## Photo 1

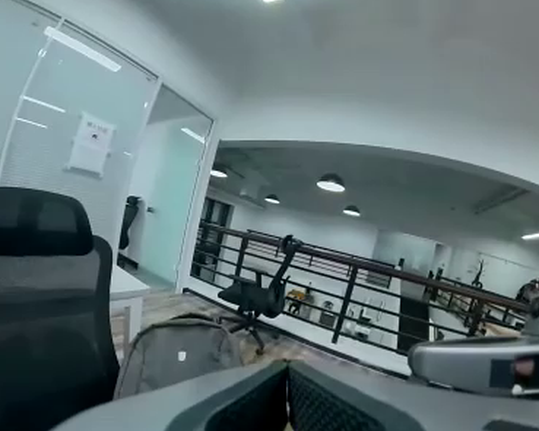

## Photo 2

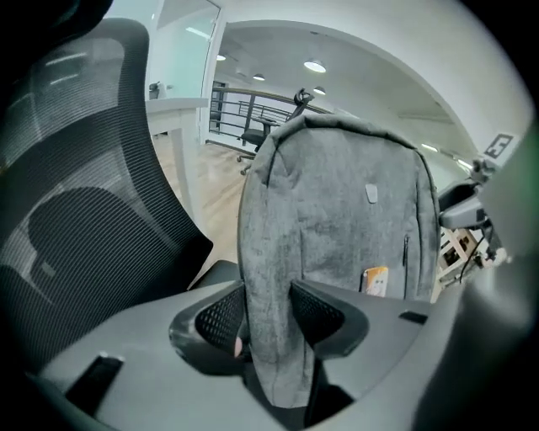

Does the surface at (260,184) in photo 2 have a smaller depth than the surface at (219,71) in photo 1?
yes
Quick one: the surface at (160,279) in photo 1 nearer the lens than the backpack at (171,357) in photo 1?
no
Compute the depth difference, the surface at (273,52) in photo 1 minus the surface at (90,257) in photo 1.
227 cm
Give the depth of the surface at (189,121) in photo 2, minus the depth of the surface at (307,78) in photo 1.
-235 cm
